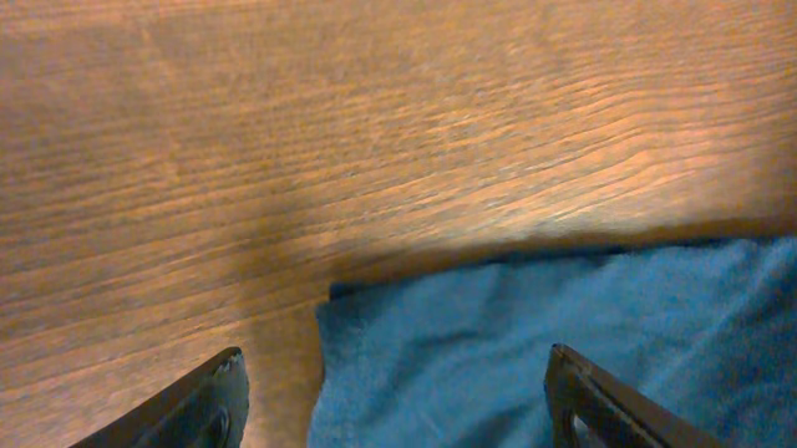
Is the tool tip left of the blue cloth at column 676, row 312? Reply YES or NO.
YES

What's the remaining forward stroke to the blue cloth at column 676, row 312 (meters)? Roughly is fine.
In the pointing direction, the distance still to close between the jaws and the blue cloth at column 676, row 312 is 0.07 m.

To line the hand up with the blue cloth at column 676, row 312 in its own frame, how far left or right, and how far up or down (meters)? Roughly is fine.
The in-plane displacement from the gripper axis to the blue cloth at column 676, row 312 amounts to 0.13 m to the right and 0.04 m down.

